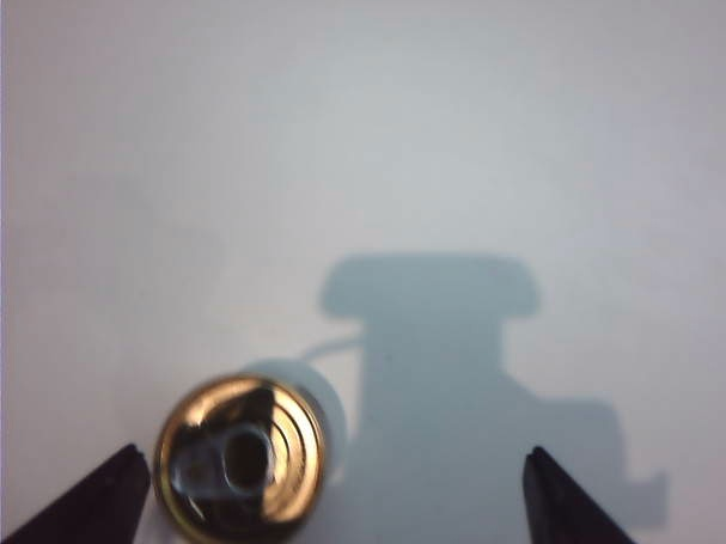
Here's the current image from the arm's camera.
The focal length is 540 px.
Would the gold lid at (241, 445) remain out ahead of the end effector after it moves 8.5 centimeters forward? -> no
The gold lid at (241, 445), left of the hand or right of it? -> left
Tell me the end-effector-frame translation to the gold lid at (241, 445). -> 4.2 centimeters left, 6.7 centimeters down and 5.9 centimeters forward
